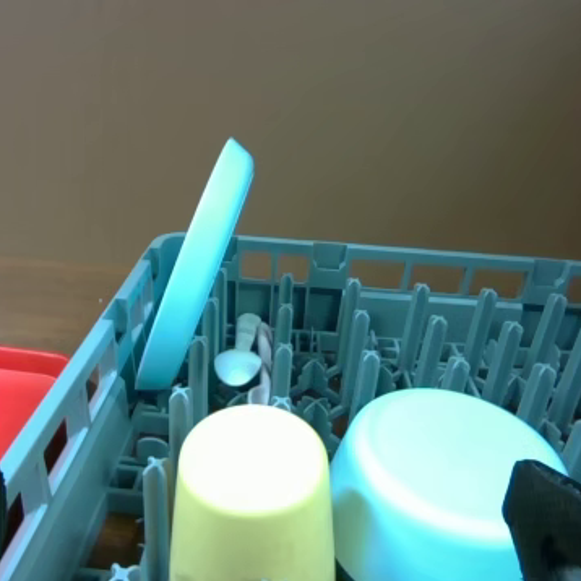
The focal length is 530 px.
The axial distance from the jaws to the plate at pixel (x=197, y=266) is 20 centimetres.
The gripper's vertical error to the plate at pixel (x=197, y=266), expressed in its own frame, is 4 centimetres down.
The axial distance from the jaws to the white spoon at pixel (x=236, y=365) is 24 centimetres.
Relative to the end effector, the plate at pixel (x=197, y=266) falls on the left.
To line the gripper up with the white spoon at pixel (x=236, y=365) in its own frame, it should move 2 centimetres left and 13 centimetres down.
